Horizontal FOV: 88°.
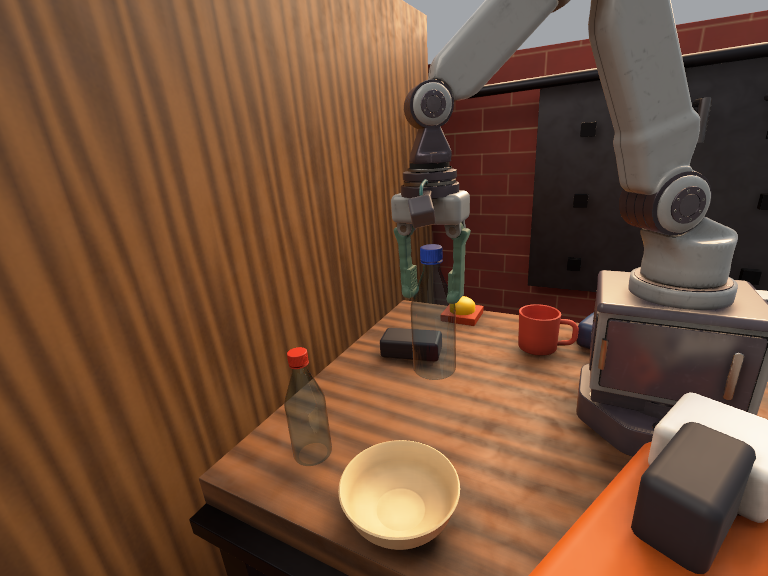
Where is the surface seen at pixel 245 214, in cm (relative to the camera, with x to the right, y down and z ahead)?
(-29.6, -15.7, 84.7)

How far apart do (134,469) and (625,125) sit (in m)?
0.909

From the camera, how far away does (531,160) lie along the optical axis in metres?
1.663

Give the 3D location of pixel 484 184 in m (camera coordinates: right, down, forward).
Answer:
(0.453, -0.466, 1.784)

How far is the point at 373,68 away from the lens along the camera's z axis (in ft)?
4.075

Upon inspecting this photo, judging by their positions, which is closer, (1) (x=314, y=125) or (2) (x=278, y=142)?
(2) (x=278, y=142)

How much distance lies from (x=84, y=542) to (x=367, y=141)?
1.152m

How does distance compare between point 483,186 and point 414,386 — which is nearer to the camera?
point 414,386

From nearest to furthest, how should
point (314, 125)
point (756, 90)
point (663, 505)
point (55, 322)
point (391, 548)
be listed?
point (663, 505), point (391, 548), point (55, 322), point (314, 125), point (756, 90)

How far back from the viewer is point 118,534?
67.4 centimetres

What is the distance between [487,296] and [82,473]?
1.682 m

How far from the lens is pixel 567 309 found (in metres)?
1.802

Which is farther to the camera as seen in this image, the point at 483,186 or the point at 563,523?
the point at 483,186

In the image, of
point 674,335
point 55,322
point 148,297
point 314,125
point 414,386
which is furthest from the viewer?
point 314,125

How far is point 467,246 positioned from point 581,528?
1.612 metres

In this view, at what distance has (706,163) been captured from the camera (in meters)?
1.354

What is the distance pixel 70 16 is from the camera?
0.539m

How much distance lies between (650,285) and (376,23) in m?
1.136

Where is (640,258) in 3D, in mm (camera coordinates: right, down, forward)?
(998, -115, 1540)

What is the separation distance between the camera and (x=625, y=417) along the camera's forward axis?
1.910ft

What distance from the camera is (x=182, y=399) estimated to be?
0.757 metres

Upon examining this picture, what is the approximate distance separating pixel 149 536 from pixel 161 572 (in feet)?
0.305

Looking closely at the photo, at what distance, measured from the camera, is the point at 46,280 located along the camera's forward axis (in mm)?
546
